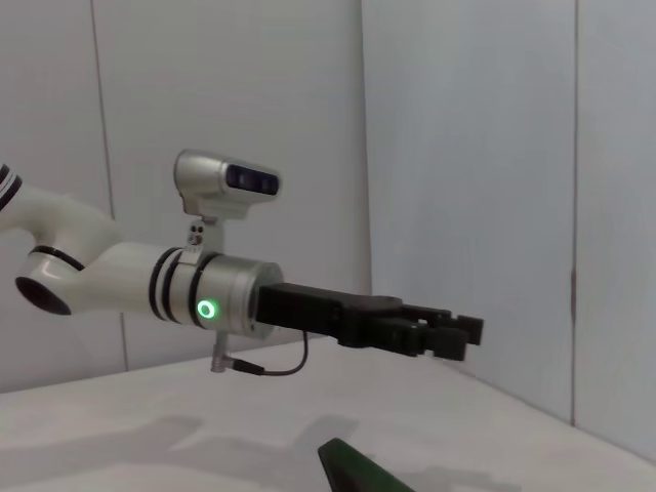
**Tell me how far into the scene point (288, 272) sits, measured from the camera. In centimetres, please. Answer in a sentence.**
In camera coordinates, point (288, 272) has a depth of 90.1 cm.

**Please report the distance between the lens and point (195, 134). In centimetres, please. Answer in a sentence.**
The range from the camera to point (195, 134) is 81.2 cm.

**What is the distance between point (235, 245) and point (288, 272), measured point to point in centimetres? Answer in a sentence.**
The Euclidean distance from point (235, 245) to point (288, 272) measures 9.1 cm.

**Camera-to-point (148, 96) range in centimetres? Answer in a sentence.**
Point (148, 96) is at a depth of 77.7 cm.

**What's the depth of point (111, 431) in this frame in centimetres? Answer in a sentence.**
From where the picture was taken, point (111, 431) is about 62.3 cm away.

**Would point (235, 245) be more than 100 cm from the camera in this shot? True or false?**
false

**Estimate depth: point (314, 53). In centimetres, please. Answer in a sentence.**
Point (314, 53) appears at a camera distance of 86.9 cm.

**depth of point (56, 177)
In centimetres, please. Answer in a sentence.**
Point (56, 177) appears at a camera distance of 74.1 cm.

